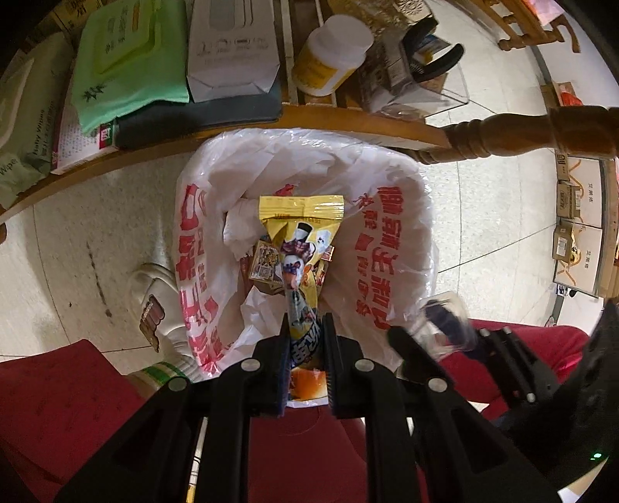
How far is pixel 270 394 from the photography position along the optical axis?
2.71 inches

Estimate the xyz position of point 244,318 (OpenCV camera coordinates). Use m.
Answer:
(-0.071, 0.065, 0.257)

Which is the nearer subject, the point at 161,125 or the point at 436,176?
the point at 161,125

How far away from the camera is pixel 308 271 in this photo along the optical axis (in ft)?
0.347

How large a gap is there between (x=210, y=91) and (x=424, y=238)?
0.763ft

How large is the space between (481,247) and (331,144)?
67.2cm

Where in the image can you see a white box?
(232, 50)

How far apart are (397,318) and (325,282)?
146mm

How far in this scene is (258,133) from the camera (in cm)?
14.3

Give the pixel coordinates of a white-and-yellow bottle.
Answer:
(333, 54)

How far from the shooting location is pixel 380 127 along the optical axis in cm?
22.3

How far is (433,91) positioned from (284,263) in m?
0.205

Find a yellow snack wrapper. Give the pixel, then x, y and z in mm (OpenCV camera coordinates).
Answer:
[300, 232], at (-3, -12, 102)

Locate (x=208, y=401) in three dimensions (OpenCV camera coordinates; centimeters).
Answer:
(-3.3, 4.7, 6.5)

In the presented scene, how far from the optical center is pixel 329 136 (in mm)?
159

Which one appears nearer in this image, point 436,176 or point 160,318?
point 160,318

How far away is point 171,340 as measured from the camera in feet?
0.863

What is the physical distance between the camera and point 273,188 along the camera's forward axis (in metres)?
0.279

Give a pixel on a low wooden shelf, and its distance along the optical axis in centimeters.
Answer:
(348, 124), 21.2 centimeters

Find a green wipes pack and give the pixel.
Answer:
(128, 58)

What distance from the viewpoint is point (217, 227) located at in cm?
27.5

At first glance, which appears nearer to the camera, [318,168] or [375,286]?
[318,168]
